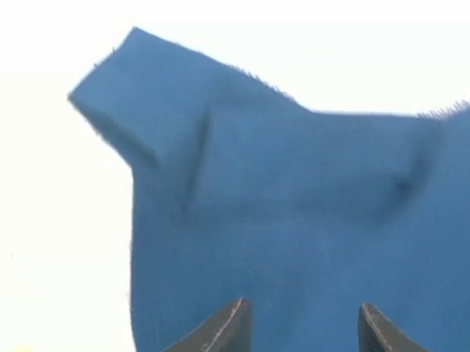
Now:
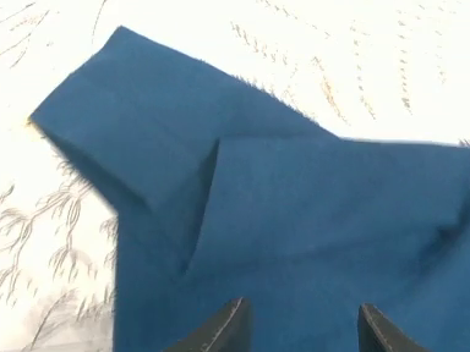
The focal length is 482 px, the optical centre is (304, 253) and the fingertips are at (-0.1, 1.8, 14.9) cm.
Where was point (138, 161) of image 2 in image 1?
[148, 127]
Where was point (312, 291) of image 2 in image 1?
[290, 231]
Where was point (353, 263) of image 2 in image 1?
[324, 209]
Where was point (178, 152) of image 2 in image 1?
[179, 119]
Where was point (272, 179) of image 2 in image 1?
[255, 141]
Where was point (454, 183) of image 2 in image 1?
[408, 146]
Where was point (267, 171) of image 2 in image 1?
[251, 136]
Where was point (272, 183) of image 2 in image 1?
[255, 145]
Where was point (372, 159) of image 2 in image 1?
[338, 127]
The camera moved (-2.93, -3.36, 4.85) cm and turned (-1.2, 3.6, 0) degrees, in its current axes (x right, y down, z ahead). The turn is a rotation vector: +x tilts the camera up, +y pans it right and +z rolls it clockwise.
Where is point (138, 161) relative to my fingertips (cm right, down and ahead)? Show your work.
In image 1: (148, 127)
Lens distortion: small
Without the rotation = (148, 127) rotated by (1.2, -3.6, 0) degrees = (113, 113)
Parallax in y = 113 - 161 = -48 px
Pixels from centre = 113 - 253 = -140 px
Depth = (focal length * move down - pixels from centre * move ahead) / parallax = (482 * (-3.36) - (-140) * 4.85) / (-48) = (-1619.52 - (-679)) / (-48) = -940.52 / (-48) = 19.6 cm
Right of the camera = (x - centre x) * depth / focal length = (138 - 304) * 19.6 / 482 = -6.8 cm
Down from the camera = (y - centre y) * depth / focal length = (161 - 253) * 19.6 / 482 = -3.7 cm
Offset = (right, down, depth) - fingertips = (-6.8, -3.7, 19.6) - (-0.1, 1.8, 14.9) = (-6.7, -5.5, 4.7) cm
Between the fingers? no
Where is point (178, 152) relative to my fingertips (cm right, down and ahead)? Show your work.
In image 1: (179, 119)
Lens distortion: small
Without the rotation = (179, 119) rotated by (1.2, -3.6, 0) degrees = (145, 105)
Parallax in y = 105 - 152 = -47 px
Pixels from centre = 105 - 253 = -148 px
Depth = (focal length * move down - pixels from centre * move ahead) / parallax = (482 * (-3.36) - (-148) * 4.85) / (-47) = (-1619.52 - (-717.8)) / (-47) = -901.72 / (-47) = 19.2 cm
Right of the camera = (x - centre x) * depth / focal length = (178 - 304) * 19.2 / 482 = -5.0 cm
Down from the camera = (y - centre y) * depth / focal length = (152 - 253) * 19.2 / 482 = -4.0 cm
Offset = (right, down, depth) - fingertips = (-5.0, -4.0, 19.2) - (-0.1, 1.8, 14.9) = (-4.9, -5.8, 4.3) cm
Between the fingers? no
